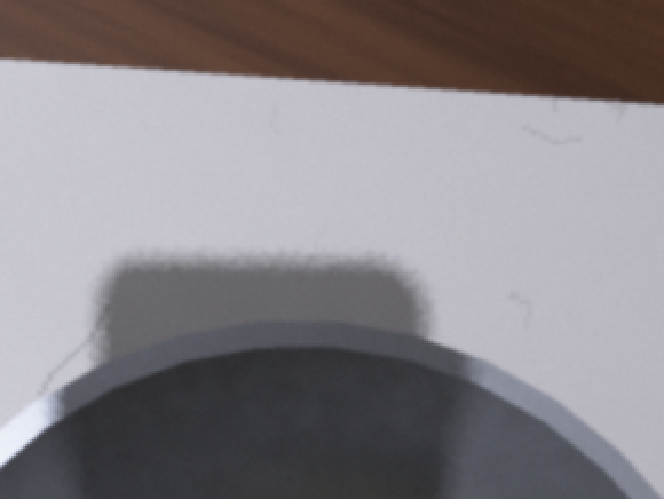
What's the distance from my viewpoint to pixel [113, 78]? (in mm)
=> Approx. 181 millimetres
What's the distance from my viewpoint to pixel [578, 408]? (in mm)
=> Approx. 186 millimetres
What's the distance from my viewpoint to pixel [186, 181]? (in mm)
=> Approx. 180 millimetres
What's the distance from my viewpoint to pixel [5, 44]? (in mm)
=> Approx. 180 millimetres
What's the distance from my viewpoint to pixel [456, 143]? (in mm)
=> Approx. 192 millimetres
